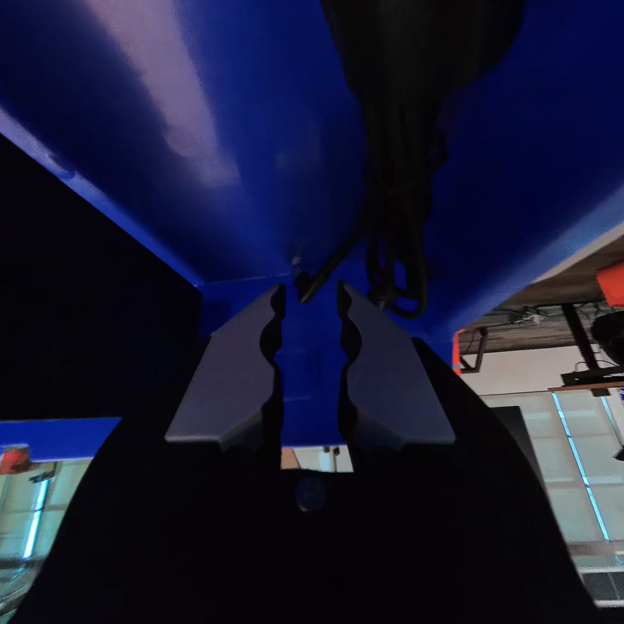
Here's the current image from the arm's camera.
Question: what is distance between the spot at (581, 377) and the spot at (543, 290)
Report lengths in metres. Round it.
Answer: Roughly 0.76 m.

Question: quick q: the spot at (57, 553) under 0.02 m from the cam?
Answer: No

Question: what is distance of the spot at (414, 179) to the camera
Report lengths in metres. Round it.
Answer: I'd estimate 0.08 m.

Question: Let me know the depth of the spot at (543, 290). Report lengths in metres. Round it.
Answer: Around 2.14 m.

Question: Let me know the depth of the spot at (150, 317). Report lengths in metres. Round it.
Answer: The spot at (150, 317) sits about 0.12 m away.

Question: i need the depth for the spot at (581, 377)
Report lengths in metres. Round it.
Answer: I'd estimate 2.10 m.

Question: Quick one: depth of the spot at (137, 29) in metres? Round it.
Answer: It's 0.06 m away.

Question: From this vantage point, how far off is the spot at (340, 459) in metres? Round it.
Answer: The camera is 4.37 m from the spot at (340, 459).

